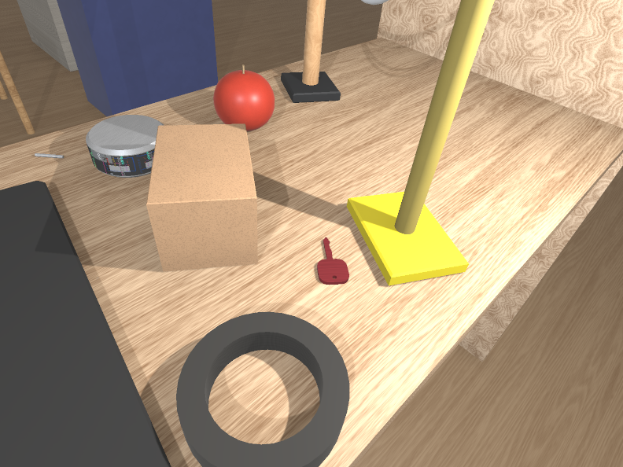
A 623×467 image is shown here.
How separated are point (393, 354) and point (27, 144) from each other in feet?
1.55

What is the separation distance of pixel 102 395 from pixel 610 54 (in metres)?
0.77

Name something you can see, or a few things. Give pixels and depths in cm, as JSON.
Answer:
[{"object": "can", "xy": [123, 145], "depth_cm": 43.1}, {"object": "box", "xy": [203, 197], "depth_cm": 31.3}, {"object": "key", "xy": [332, 268], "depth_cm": 36.9}]

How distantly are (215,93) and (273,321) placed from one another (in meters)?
0.33

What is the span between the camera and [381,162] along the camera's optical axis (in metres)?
0.51

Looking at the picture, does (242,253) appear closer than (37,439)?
No

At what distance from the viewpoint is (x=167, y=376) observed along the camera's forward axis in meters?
0.29

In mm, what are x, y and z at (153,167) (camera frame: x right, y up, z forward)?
(-130, 55, 336)

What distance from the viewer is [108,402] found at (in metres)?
0.26

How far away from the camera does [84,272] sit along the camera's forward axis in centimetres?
33.5

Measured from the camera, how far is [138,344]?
11.94 inches

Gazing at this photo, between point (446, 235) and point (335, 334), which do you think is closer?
point (335, 334)

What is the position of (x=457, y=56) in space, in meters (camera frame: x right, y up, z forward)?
(0.100, 0.121, 0.281)

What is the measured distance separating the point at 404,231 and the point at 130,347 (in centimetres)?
25.5

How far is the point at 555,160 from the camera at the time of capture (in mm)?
548

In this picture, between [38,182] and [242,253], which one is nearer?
[242,253]

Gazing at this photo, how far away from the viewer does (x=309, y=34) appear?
0.58 metres

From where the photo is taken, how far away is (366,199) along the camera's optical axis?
1.408 feet
